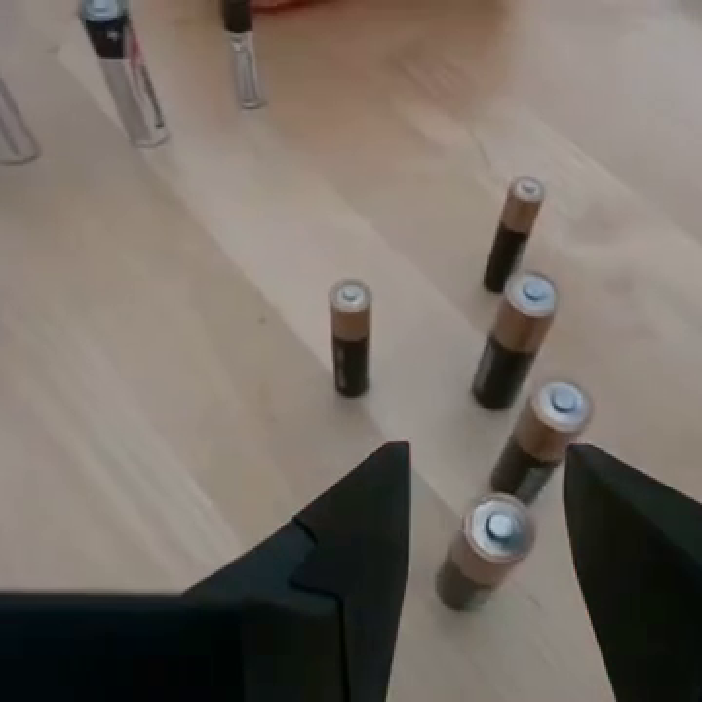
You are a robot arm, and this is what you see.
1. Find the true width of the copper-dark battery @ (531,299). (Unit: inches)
about 0.5 in
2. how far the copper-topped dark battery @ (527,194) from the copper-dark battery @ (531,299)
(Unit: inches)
about 1.7 in
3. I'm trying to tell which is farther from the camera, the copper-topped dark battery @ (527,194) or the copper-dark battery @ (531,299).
the copper-topped dark battery
